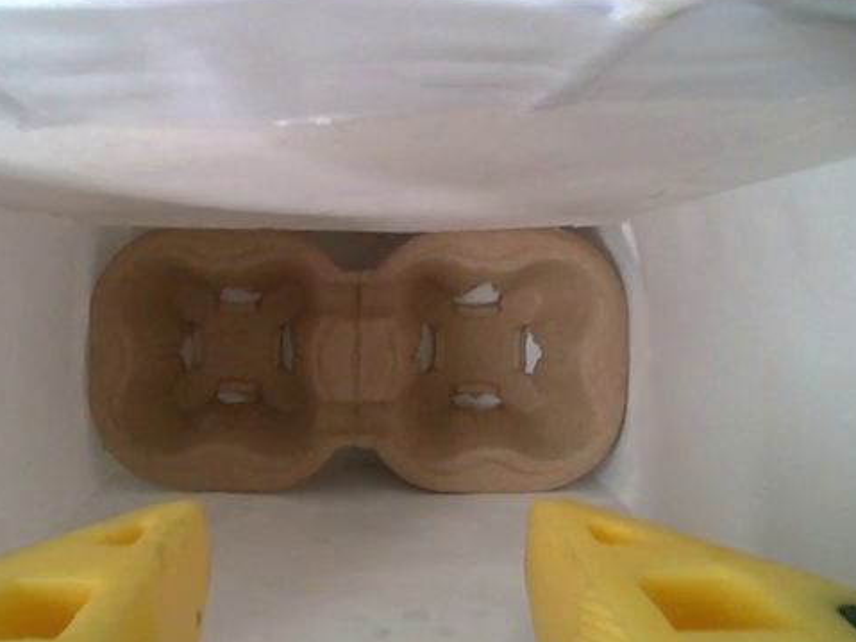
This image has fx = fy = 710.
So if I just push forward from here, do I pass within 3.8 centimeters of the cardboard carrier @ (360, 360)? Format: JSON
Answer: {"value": false}
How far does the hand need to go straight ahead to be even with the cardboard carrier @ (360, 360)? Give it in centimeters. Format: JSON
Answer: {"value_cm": 17.3}
